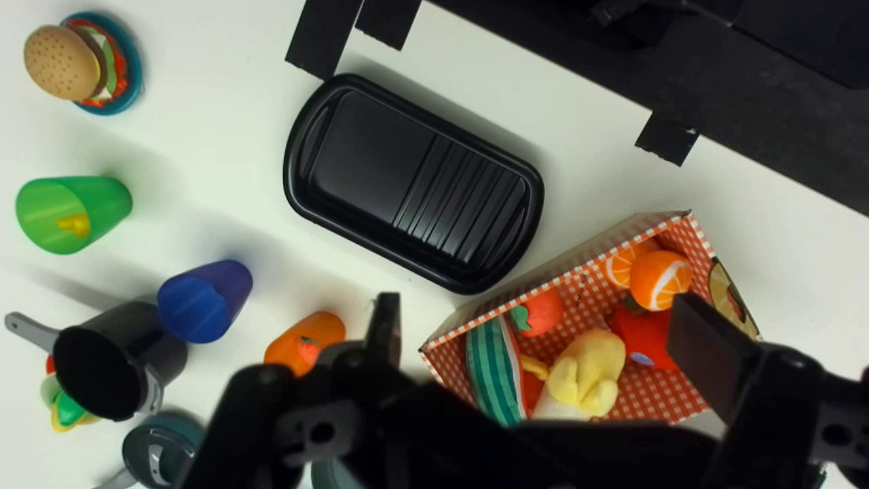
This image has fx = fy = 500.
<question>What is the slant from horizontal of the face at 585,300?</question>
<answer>about 1°</answer>
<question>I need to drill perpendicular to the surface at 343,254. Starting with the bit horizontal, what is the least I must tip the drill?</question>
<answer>about 90°</answer>
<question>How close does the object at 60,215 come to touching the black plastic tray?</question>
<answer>about 185 mm</answer>
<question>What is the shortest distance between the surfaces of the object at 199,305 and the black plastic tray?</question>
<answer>about 98 mm</answer>
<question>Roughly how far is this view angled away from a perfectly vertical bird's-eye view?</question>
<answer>about 20°</answer>
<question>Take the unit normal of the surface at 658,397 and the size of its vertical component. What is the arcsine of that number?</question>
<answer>about 16°</answer>
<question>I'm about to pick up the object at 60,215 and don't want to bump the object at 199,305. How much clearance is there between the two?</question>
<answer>about 79 mm</answer>
